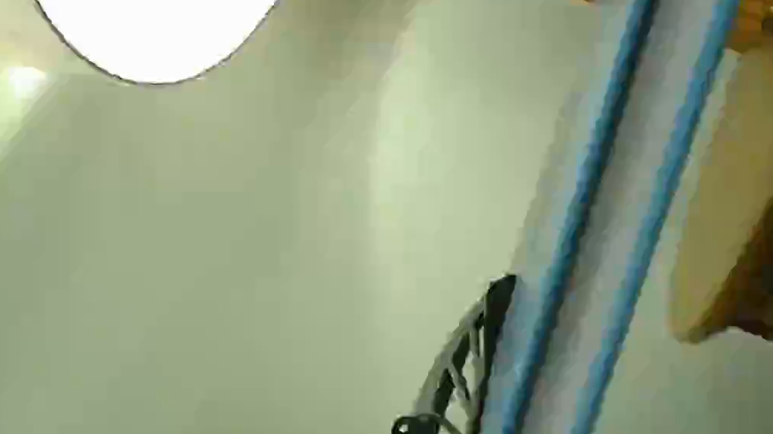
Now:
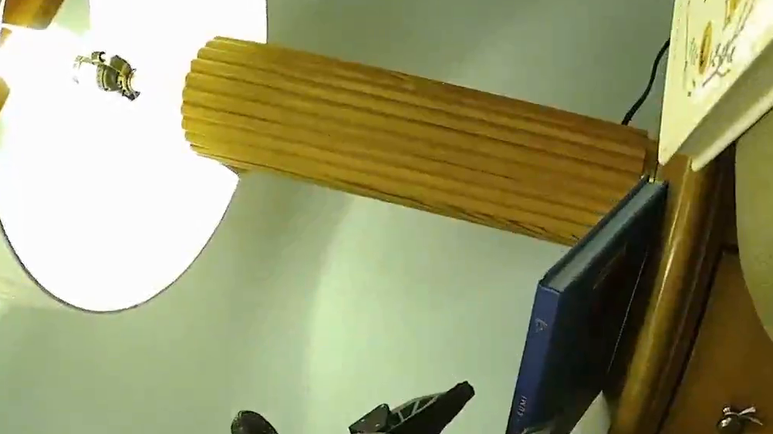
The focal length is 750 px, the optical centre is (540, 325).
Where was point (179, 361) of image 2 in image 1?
[235, 155]
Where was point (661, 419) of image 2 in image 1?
out of view
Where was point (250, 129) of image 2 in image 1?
out of view
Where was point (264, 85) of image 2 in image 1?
out of view
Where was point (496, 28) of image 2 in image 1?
out of view
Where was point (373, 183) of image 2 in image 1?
out of view
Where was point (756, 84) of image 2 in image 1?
out of view
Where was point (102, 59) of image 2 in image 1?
out of view
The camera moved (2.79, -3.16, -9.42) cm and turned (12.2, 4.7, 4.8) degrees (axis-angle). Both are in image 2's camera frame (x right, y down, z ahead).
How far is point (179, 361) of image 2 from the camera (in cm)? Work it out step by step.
Same point in image 1: (235, 155)
Lens distortion: too large to triangulate
Depth by eye ~ 97.6 cm
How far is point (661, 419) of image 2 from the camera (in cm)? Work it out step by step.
Same point in image 1: out of view, so can't triangulate
Depth by eye ~ 50.2 cm
